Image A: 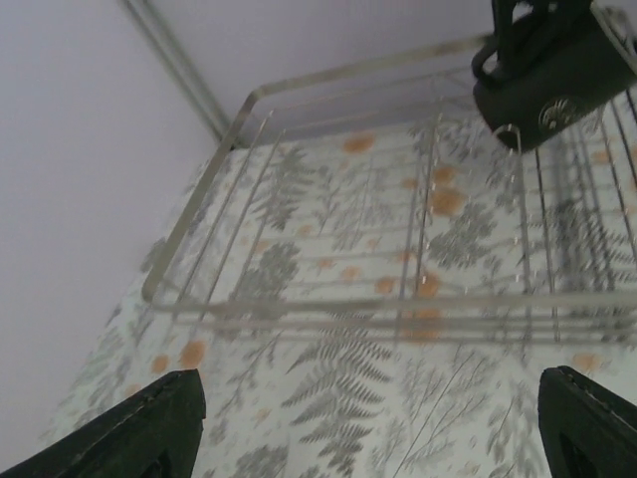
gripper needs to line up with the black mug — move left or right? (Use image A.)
right

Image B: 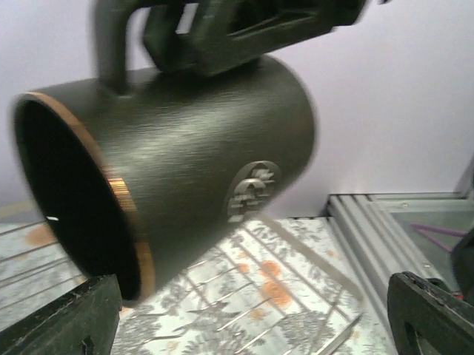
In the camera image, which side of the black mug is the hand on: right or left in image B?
right

